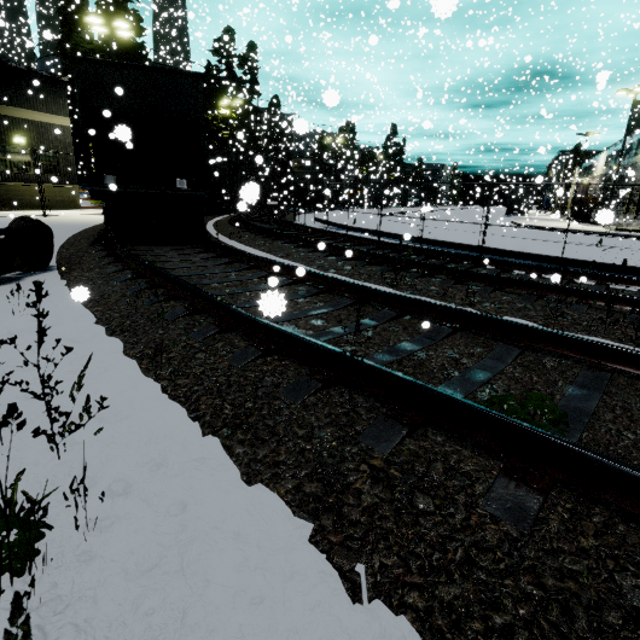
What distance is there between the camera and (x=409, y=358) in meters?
3.77

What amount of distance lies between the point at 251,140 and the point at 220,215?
22751mm

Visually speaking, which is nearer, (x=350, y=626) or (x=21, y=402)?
(x=350, y=626)

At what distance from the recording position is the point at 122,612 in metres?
1.54

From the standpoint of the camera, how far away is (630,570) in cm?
165

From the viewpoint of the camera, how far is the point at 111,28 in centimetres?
2029

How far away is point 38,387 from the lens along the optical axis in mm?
3134

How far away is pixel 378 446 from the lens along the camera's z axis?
7.90 ft

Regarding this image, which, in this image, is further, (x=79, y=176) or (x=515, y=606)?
(x=79, y=176)

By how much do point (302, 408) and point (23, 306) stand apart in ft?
14.9

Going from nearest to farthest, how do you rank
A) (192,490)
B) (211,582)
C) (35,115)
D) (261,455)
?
(211,582) → (192,490) → (261,455) → (35,115)

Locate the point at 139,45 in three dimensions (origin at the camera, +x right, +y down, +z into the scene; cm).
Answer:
(-1482, -2256, 3101)

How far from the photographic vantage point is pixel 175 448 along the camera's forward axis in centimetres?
248

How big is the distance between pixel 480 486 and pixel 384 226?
64.5 ft

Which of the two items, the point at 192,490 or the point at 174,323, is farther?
the point at 174,323

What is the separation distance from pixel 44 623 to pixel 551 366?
13.0 feet

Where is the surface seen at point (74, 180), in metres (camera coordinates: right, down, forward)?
(-15.74, -8.96, 24.54)

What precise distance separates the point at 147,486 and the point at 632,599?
7.48ft

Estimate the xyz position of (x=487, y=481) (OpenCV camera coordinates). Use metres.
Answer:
(0.91, 0.87, 2.13)

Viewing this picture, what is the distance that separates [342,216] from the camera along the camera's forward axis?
28794mm

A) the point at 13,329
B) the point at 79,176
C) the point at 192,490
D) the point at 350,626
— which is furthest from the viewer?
the point at 79,176

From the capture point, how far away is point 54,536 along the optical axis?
1.84 meters

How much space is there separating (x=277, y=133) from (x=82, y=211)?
37437mm
